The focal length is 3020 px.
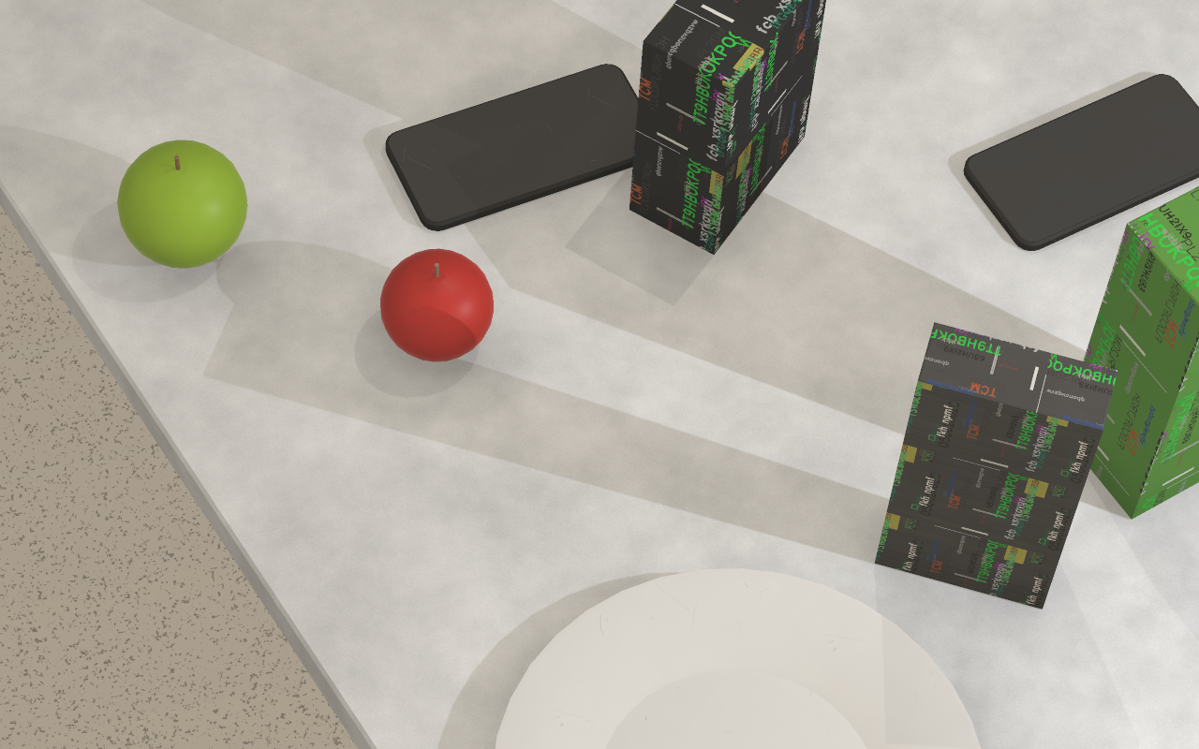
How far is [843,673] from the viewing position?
5.200 feet

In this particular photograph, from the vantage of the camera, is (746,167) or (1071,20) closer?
(746,167)

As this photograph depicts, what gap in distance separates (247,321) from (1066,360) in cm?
47.8

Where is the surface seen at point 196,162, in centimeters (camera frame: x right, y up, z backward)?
(-22.4, 11.8, -167.9)

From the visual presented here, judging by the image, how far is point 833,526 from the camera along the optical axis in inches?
64.73

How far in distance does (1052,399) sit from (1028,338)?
24.4cm

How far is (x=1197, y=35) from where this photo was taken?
6.051 ft

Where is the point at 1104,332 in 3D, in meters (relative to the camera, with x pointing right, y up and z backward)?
(0.265, 0.022, -1.587)

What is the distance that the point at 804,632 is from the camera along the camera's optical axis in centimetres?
159.5

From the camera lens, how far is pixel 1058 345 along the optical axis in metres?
1.72

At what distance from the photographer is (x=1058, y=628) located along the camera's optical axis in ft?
5.30

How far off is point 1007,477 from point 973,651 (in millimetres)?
124

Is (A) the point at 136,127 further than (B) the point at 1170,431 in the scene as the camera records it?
Yes

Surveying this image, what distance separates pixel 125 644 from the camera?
2313 millimetres

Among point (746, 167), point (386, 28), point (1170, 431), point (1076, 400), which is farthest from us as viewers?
point (386, 28)

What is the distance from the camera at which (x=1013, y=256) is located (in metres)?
1.75

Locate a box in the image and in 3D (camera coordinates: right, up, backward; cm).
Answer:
[993,464], at (19.8, -4.5, -152.1)

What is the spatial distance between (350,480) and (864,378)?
0.964 ft
